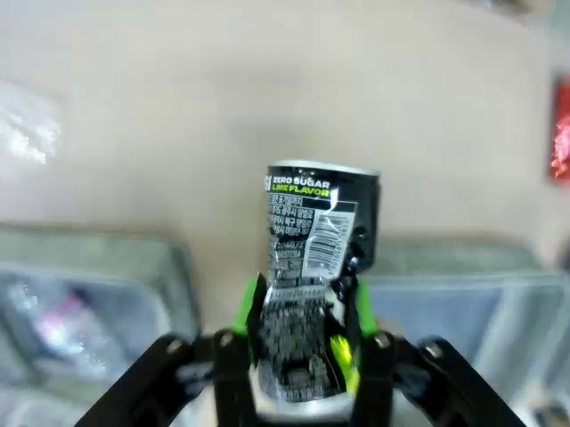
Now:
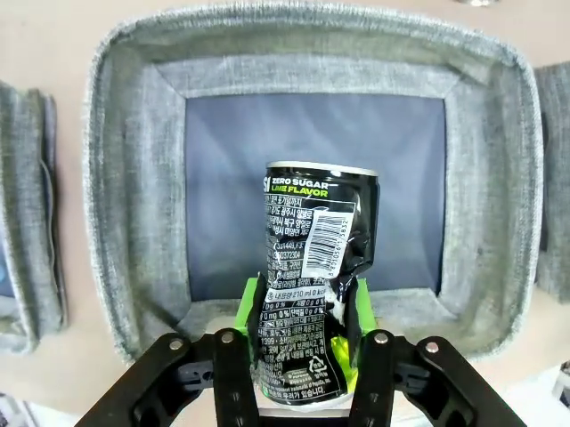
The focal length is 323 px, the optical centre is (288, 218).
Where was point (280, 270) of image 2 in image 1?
moved
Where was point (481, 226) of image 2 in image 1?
[502, 357]
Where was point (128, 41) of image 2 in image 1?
hidden
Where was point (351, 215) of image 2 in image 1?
moved
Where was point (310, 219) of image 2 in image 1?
moved
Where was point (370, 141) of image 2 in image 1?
[452, 312]
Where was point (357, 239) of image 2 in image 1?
on the gripper
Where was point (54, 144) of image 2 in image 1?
[194, 293]
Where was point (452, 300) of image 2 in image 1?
hidden
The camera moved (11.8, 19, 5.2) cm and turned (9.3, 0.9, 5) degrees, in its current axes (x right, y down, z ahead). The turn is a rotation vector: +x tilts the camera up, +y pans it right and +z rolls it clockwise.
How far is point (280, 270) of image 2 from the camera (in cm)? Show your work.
Same point in image 1: it moved, so can't triangulate
Estimated depth ≈ 12.7 cm
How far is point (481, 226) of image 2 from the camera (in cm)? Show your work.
Same point in image 1: (502, 357)
Lens distortion: too large to triangulate
Estimated depth ≈ 23.2 cm
